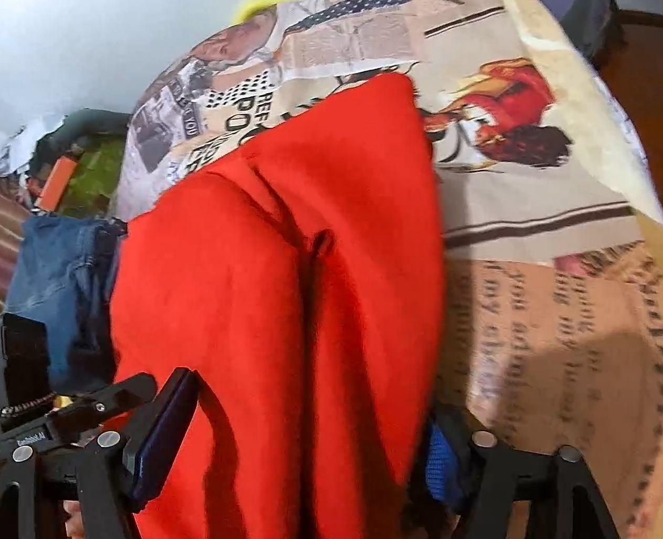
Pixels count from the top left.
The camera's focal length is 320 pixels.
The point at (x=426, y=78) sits 0.307 metres from the camera.
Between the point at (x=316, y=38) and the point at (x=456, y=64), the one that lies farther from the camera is the point at (x=316, y=38).
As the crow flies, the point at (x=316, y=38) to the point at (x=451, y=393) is 0.448 metres.
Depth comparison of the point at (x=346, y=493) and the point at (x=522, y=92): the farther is the point at (x=522, y=92).
